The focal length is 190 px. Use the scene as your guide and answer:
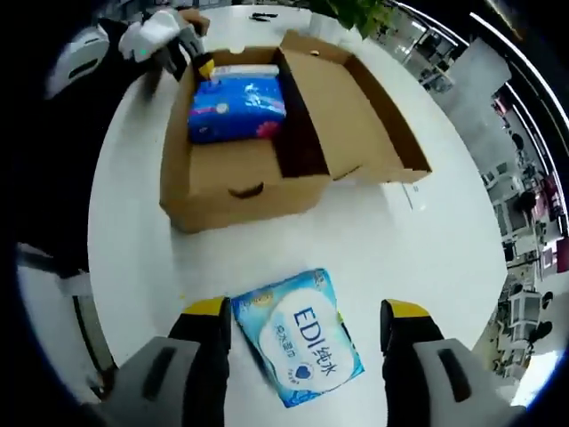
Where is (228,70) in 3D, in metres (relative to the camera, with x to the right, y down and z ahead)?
(-0.113, -0.242, 0.225)

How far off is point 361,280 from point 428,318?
6.94 inches

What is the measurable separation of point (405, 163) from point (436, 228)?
174 mm

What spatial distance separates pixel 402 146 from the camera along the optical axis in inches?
9.51

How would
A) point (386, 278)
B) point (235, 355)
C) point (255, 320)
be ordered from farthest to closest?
point (386, 278) → point (235, 355) → point (255, 320)

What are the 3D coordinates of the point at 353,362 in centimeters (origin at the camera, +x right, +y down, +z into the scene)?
(5.6, 14.5, 14.0)

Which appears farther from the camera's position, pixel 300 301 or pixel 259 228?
pixel 259 228

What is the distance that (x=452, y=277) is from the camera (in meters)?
0.283

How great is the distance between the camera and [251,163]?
0.830 feet

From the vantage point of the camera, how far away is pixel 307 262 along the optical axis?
229mm

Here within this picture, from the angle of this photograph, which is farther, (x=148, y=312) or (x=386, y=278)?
(x=386, y=278)

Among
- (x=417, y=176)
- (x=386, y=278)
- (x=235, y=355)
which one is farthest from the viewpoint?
(x=386, y=278)

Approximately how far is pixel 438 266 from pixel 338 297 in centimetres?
23.1

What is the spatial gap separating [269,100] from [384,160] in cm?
18.0

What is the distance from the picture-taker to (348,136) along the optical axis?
0.208 metres

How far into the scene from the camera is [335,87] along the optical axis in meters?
0.247

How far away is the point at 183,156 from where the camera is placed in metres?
0.199

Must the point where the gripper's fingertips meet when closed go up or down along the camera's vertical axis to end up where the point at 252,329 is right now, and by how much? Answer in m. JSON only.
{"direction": "down", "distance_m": 0.041}

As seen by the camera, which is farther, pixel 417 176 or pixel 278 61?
pixel 278 61

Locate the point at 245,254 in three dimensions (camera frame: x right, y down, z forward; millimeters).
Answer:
(-61, 45, 215)

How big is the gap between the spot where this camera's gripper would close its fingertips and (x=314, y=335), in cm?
4.9

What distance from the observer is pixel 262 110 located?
0.721 ft

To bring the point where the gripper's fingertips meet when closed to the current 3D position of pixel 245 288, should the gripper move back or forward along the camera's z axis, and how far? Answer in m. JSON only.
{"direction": "forward", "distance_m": 0.074}

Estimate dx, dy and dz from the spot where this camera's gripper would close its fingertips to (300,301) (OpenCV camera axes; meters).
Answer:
(-0.008, 0.016, 0.021)

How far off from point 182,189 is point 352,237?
23.1 centimetres

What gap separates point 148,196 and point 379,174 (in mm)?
295

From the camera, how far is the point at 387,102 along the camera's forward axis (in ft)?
0.818
